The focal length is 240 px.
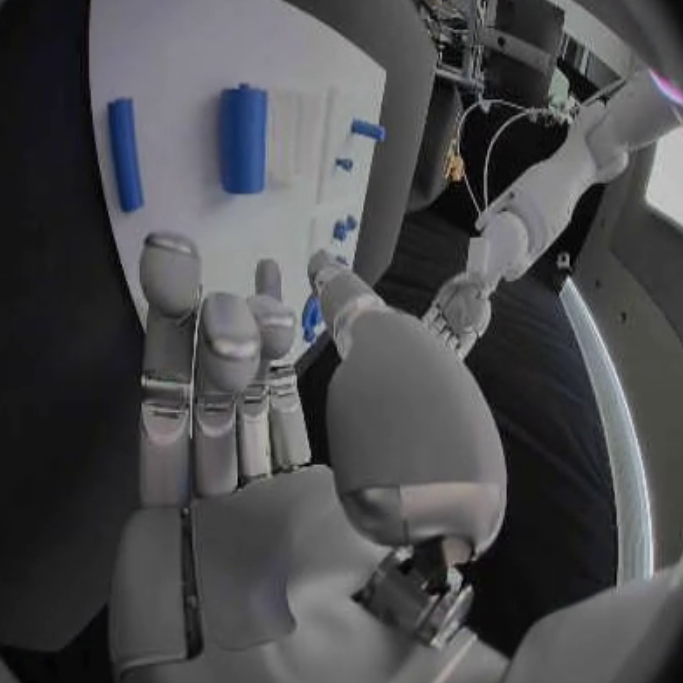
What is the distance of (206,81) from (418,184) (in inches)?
56.60

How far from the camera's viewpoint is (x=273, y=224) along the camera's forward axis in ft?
0.730

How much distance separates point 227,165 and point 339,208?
216mm

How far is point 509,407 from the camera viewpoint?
101.7 centimetres

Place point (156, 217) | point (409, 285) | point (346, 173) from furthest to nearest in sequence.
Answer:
point (409, 285), point (346, 173), point (156, 217)

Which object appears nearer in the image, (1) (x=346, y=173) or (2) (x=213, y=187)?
(2) (x=213, y=187)

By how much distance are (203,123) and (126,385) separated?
17.2 cm

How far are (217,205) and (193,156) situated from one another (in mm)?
40

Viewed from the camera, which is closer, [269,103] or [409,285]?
[269,103]

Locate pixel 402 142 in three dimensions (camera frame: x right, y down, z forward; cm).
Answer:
(15.3, -36.7, 46.4)

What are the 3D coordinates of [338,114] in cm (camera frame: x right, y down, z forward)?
(0.3, -21.5, 22.8)

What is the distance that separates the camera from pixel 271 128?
163 mm

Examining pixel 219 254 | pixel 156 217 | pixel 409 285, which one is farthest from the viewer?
pixel 409 285

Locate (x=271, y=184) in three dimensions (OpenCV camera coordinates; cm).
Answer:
(-6.4, -12.0, 19.6)

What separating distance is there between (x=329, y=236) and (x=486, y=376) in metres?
1.136

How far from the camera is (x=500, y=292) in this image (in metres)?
1.692

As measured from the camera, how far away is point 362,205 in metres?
0.397

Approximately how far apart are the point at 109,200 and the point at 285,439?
152 millimetres

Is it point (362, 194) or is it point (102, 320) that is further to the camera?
point (362, 194)

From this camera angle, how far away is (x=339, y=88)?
211 millimetres

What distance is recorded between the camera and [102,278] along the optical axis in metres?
0.095

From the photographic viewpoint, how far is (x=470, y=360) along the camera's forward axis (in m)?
1.160

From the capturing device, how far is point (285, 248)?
25.7 cm
